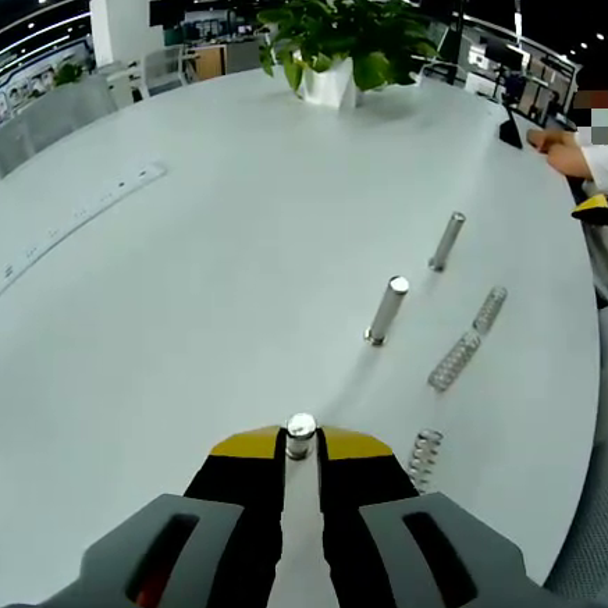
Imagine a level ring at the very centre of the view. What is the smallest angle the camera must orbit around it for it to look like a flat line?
53°
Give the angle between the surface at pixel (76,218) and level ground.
0°
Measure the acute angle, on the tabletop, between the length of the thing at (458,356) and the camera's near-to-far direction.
47°
